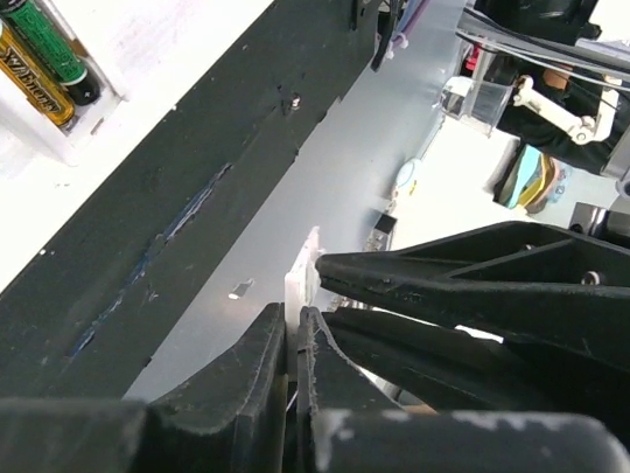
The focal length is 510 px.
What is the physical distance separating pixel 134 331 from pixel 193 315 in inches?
2.49

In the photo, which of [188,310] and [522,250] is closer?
[522,250]

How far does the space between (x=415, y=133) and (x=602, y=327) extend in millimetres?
690

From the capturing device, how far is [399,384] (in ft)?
0.478

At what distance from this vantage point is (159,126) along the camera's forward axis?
0.760 feet

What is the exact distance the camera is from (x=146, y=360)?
1.005 feet

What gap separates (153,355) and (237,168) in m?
0.128

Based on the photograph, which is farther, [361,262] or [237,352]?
[361,262]

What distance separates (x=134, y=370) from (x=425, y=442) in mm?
298

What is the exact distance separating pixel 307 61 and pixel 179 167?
5.16 inches

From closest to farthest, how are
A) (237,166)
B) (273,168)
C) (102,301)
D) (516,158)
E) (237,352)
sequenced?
(237,352) < (102,301) < (237,166) < (273,168) < (516,158)

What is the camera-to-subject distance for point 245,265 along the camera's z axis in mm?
391

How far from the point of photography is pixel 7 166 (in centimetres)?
16.9

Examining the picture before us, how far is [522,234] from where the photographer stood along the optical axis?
172 mm

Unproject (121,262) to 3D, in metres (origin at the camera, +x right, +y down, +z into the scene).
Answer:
(-0.095, 0.013, 0.247)

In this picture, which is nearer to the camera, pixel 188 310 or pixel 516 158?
pixel 188 310

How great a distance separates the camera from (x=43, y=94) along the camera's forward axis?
0.148 metres

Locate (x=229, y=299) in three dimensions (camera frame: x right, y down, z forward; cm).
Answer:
(-6.6, 4.9, 38.8)

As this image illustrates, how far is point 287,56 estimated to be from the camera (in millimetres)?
314

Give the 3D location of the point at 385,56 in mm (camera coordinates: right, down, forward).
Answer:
(63, -161, 460)

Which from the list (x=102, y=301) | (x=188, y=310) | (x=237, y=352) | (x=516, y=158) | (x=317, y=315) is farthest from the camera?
(x=516, y=158)

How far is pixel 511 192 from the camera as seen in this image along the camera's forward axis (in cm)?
270.2

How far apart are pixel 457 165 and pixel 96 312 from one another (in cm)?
271.1
